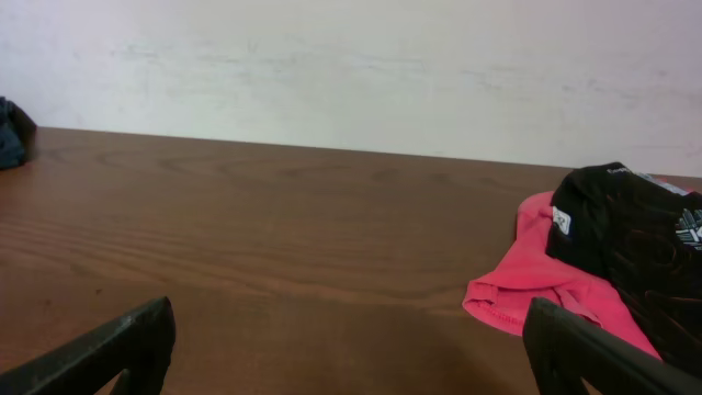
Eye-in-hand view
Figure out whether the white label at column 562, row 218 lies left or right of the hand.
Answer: Right, judging by the image.
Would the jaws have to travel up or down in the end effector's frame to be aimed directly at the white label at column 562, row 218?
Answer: It's down.
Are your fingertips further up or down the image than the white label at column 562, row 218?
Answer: The fingertips are further down in the image.
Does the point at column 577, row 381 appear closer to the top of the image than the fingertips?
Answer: No.
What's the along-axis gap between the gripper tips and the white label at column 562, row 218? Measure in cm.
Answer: It's 31.1 centimetres.
